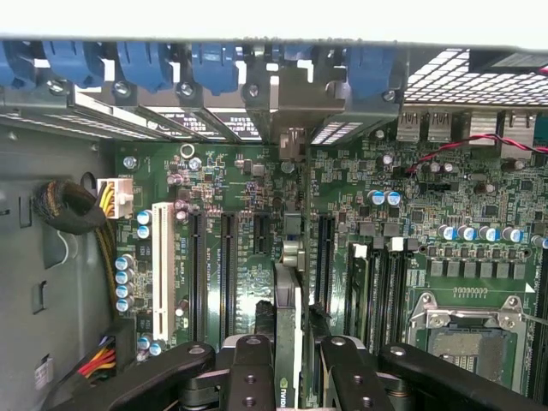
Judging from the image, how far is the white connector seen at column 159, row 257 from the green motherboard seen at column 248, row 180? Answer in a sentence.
The white connector seen at column 159, row 257 and the green motherboard seen at column 248, row 180 are 3 inches apart.
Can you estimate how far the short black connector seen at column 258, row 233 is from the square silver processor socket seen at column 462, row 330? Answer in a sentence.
The Euclidean distance from the square silver processor socket seen at column 462, row 330 to the short black connector seen at column 258, row 233 measures 6 inches.
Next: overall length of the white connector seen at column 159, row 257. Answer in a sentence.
At full length, the white connector seen at column 159, row 257 measures close to 3 inches.
